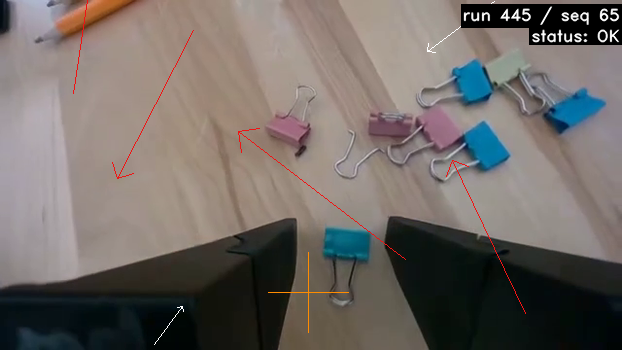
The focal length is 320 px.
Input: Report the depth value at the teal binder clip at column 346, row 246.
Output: 107 mm
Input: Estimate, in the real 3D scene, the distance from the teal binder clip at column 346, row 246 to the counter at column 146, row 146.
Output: 93 mm
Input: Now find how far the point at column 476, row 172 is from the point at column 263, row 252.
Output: 80 mm
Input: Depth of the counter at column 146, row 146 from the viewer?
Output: 132 mm
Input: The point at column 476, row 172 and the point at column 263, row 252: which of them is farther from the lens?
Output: the point at column 476, row 172
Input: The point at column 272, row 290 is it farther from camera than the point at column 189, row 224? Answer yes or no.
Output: no
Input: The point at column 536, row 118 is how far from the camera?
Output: 109 mm
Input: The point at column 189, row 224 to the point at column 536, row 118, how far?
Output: 133 mm
